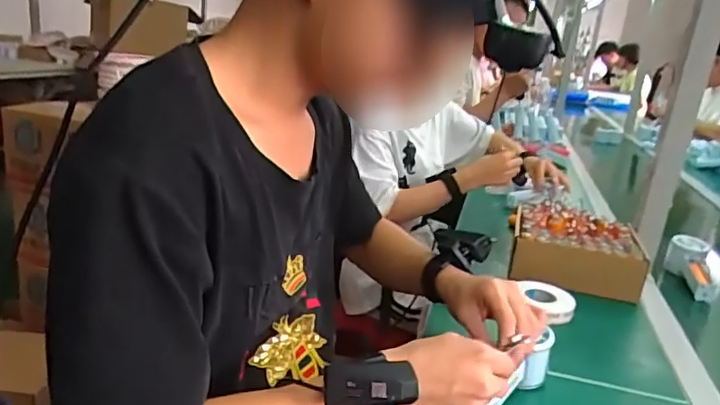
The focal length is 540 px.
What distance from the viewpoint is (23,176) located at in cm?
120.2

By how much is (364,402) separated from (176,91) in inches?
10.84

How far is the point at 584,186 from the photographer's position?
1.830m

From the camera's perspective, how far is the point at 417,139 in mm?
1296

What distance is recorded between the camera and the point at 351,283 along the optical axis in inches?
48.63

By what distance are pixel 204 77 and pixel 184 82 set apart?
0.027m

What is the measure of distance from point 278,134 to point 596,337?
513 mm

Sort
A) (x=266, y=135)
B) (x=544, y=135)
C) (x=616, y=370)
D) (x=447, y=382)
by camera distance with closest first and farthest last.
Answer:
(x=447, y=382)
(x=266, y=135)
(x=616, y=370)
(x=544, y=135)

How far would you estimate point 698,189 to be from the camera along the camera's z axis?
182.8 centimetres

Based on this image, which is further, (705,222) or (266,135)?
(705,222)

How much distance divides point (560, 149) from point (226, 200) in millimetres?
1630

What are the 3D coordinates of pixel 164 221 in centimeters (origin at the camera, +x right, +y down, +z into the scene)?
(-13.7, 1.3, 37.7)

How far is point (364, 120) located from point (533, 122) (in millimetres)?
2022

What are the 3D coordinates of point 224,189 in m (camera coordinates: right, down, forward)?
(-0.111, -0.011, 0.440)

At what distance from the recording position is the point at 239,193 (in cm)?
45.4

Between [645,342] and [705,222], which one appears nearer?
[645,342]

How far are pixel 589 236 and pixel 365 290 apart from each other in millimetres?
531

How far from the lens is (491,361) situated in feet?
1.513

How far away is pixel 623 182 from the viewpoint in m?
2.514

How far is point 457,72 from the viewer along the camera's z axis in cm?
50.3

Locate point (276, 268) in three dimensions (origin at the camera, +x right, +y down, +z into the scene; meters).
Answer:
(-0.078, 0.062, 0.501)

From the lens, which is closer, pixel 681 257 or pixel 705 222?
pixel 681 257

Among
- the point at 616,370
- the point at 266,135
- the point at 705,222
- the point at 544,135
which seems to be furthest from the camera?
the point at 544,135
